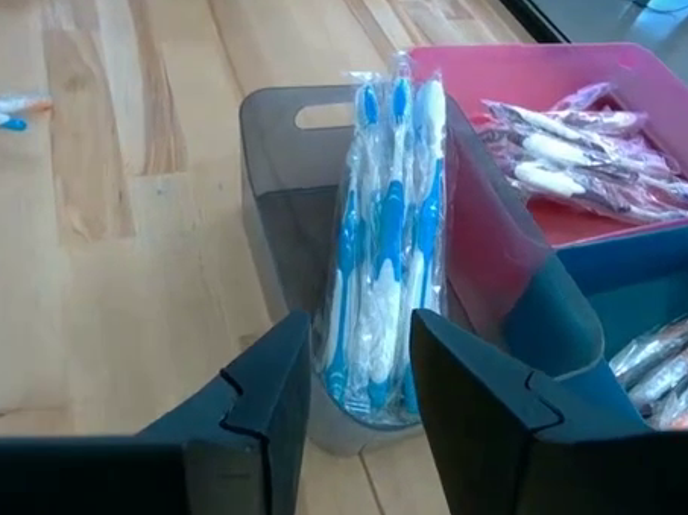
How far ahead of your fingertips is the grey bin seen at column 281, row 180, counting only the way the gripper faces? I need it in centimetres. 23.7 cm
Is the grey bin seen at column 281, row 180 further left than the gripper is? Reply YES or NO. YES
